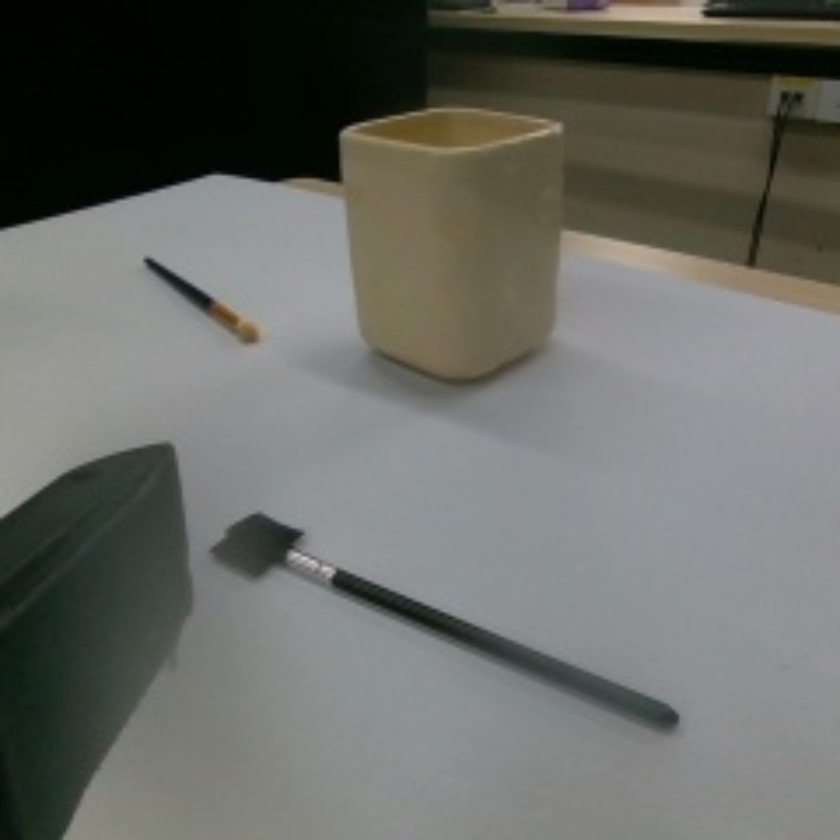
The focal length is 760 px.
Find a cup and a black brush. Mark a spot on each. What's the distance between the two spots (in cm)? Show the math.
Cup: pixel (453, 169), depth ≈ 30.7 cm
Black brush: pixel (257, 547), depth ≈ 26.5 cm
Gap across the image ≈ 16.0 cm
Depth gap = 30.7 − 26.5 = 4.2 cm
Total distance = √(gap across the image² + depth gap²) = √(16.0² + 4.2²) = 16.5 cm
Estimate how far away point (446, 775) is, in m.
0.19
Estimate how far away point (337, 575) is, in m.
0.25
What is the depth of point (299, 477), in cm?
30.4
